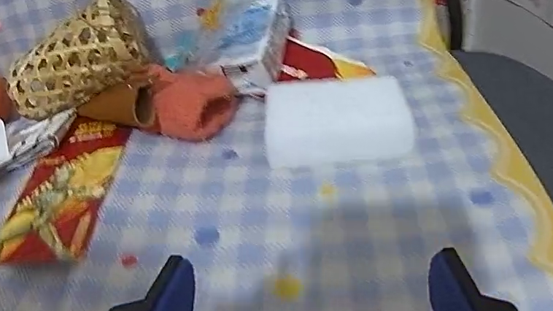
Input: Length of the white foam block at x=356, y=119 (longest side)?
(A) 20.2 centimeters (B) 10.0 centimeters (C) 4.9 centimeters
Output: B
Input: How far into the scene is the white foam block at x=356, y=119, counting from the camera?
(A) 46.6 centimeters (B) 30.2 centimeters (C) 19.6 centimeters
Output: B
